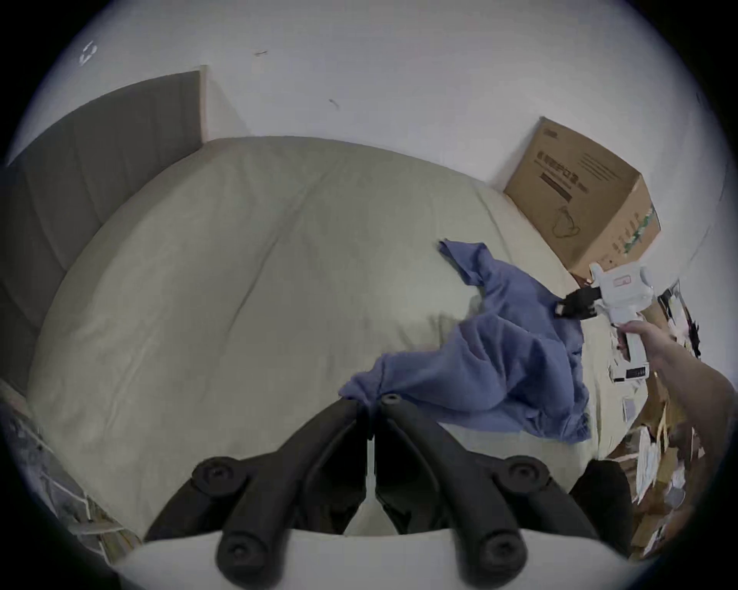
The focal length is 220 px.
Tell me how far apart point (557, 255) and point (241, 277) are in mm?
995

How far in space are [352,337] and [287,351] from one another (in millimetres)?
77

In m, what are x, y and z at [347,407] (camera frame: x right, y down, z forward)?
(-0.009, 0.049, 0.087)

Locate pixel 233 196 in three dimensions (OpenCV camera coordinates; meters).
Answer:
(-0.291, -0.214, 0.378)

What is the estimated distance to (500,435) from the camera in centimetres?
21.0

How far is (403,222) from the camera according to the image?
0.43 meters

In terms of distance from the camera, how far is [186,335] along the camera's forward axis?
19.8cm

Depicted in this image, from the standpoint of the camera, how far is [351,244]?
0.35 meters

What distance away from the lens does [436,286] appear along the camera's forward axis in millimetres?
339

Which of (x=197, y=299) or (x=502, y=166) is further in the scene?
(x=502, y=166)

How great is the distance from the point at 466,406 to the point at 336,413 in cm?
18.2

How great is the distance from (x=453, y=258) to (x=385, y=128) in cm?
72.6

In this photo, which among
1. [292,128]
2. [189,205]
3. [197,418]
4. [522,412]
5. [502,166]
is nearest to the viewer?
[197,418]

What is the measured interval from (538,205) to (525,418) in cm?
94.3

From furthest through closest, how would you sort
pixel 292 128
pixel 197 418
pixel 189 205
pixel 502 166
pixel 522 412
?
pixel 502 166, pixel 292 128, pixel 189 205, pixel 522 412, pixel 197 418

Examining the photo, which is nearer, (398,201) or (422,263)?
(422,263)

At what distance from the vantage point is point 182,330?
0.655 feet

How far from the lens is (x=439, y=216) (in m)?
0.49

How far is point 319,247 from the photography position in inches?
13.03

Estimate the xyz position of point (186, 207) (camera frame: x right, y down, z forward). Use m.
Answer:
(-0.386, -0.188, 0.330)

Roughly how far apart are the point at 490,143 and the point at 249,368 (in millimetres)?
1200

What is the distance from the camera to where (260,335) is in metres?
0.23

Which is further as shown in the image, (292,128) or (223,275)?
(292,128)
